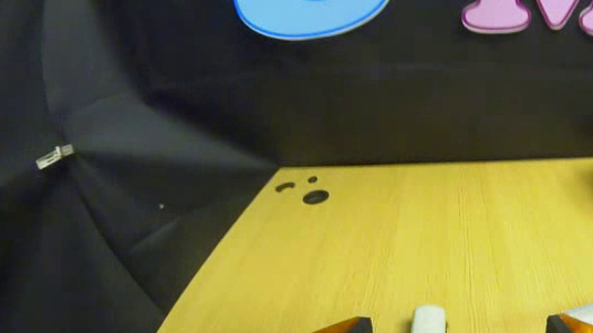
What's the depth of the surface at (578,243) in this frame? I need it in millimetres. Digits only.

396

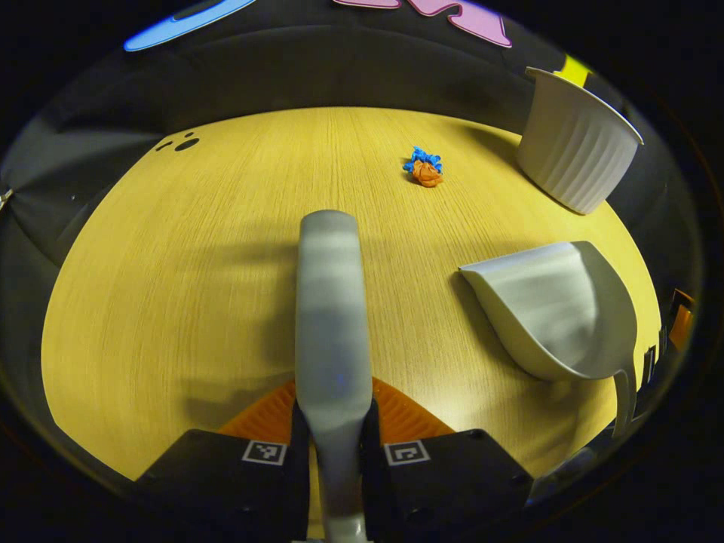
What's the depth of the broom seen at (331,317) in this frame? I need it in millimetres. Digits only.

117

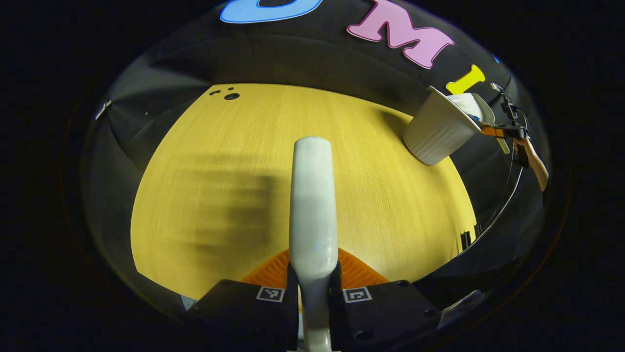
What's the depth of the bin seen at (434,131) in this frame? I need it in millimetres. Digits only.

349

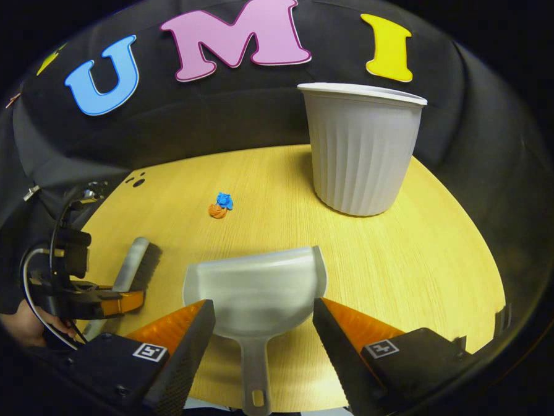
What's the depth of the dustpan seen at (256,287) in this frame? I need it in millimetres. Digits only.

265

